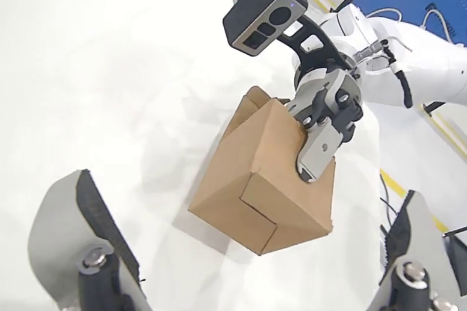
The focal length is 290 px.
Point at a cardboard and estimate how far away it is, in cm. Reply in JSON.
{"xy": [251, 194], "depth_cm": 19.5}
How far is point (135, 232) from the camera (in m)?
0.237
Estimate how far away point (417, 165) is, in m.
2.392
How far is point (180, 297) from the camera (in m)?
0.235
